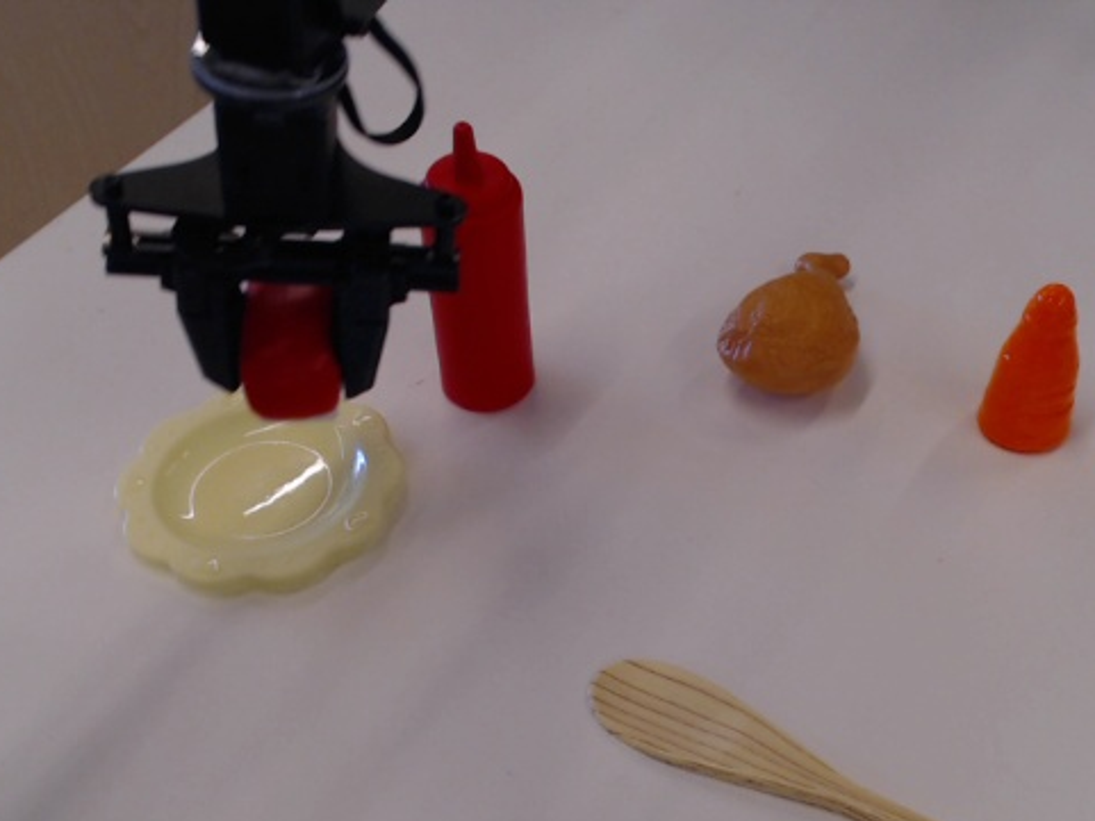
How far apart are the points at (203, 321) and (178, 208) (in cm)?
3.6
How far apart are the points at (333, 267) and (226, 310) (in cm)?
3.5
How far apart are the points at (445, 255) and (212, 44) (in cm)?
8.9
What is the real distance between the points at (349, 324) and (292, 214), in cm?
3.9
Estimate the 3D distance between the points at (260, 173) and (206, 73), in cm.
3.1
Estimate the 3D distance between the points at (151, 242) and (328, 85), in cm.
8.4
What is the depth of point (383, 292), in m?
0.401
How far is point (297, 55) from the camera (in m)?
0.342
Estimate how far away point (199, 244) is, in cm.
39.6
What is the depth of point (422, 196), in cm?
40.0
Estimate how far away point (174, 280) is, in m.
0.396
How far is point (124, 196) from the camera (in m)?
0.385
